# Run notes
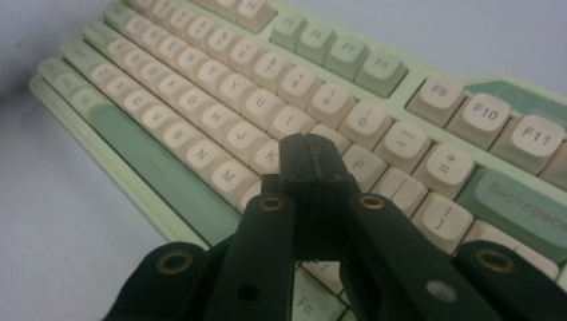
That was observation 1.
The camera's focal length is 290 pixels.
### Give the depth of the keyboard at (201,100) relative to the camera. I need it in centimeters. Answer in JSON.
{"answer_cm": 15.3}

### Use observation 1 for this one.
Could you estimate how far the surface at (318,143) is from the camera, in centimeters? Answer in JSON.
{"answer_cm": 10.0}

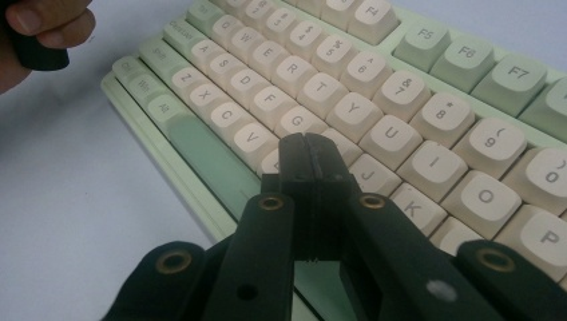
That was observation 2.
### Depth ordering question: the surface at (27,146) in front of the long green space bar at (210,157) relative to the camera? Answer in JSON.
{"answer": false}

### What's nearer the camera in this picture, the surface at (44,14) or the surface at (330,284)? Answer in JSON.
{"answer": "surface at (330,284)"}

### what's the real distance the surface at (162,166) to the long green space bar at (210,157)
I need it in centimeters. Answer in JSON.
{"answer_cm": 3.0}

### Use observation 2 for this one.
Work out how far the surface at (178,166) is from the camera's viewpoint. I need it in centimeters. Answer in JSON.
{"answer_cm": 13.5}

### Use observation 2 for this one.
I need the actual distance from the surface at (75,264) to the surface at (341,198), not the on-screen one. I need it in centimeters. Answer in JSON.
{"answer_cm": 14.4}

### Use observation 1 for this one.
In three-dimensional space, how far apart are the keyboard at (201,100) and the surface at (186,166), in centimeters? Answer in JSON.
{"answer_cm": 3.6}

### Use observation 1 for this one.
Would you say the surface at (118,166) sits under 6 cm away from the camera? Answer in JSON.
{"answer": false}

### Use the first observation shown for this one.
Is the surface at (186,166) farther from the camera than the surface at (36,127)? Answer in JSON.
{"answer": false}

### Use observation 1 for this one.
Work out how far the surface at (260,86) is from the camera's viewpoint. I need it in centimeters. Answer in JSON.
{"answer_cm": 15.3}

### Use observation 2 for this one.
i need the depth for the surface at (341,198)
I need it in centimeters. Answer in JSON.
{"answer_cm": 7.7}

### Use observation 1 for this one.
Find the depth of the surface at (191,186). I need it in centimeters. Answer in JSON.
{"answer_cm": 13.5}

